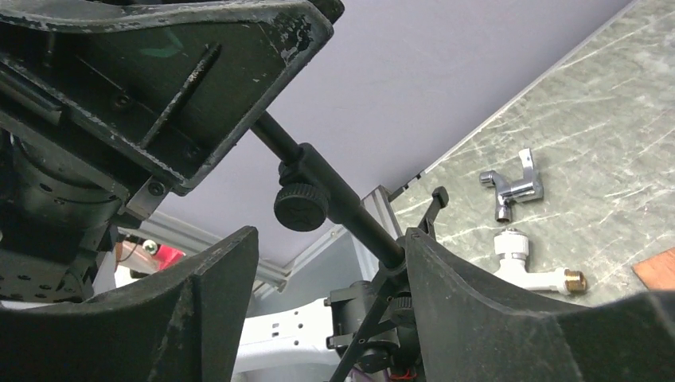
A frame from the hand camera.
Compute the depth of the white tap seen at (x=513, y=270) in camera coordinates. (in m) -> 0.402
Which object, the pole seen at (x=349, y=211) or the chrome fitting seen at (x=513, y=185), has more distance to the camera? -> chrome fitting
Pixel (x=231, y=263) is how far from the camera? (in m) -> 0.112
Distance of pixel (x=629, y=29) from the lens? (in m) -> 0.465
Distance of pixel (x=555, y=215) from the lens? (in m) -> 0.420
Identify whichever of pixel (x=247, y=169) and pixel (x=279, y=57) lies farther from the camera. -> pixel (x=247, y=169)
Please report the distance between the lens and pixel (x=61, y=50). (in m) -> 0.115
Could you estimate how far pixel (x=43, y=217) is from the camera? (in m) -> 0.192
